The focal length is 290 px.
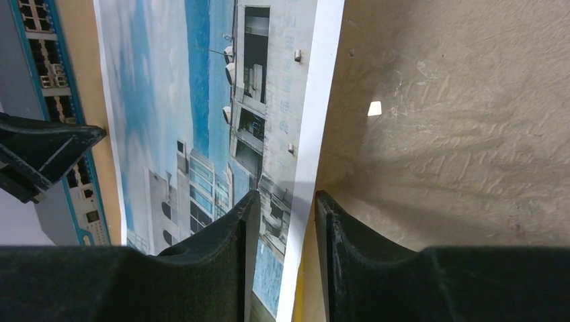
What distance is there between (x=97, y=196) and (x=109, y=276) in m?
0.473

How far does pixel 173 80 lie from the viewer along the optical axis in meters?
0.222

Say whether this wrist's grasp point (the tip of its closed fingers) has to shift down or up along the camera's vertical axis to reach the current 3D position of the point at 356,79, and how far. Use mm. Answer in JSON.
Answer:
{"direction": "up", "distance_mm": 55}

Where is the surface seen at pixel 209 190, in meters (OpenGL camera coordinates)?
(-0.062, -0.019, -0.224)

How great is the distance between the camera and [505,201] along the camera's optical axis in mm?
110

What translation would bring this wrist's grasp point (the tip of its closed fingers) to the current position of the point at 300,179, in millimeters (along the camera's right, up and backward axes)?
(7, 8, -1)

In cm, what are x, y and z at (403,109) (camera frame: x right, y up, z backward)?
(4.9, 2.4, -12.5)

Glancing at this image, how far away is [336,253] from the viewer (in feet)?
0.255

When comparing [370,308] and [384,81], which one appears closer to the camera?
[370,308]

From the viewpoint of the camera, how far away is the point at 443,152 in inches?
4.70

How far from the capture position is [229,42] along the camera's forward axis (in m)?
0.169

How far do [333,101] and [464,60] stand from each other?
59mm

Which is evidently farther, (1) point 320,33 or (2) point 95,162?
(2) point 95,162

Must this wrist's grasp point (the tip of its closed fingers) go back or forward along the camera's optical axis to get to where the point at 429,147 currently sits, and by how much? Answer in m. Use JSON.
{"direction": "back", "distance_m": 0.027}

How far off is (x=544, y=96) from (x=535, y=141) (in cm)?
1.5

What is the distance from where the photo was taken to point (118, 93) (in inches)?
11.74

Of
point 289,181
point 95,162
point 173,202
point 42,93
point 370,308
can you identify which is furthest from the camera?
point 95,162

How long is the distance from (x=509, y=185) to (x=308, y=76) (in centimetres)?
9.1

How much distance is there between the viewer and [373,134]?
0.448 ft

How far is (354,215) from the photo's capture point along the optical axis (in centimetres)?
15.5

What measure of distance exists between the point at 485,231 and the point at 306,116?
0.296 feet

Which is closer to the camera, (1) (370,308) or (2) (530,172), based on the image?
(1) (370,308)

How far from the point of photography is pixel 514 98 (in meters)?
0.100

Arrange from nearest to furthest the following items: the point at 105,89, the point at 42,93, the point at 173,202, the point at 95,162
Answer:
the point at 173,202, the point at 105,89, the point at 42,93, the point at 95,162

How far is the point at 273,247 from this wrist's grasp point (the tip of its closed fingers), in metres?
0.041

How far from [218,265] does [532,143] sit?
0.110 m

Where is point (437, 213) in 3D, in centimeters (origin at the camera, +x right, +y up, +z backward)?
(6.4, -2.1, -12.7)
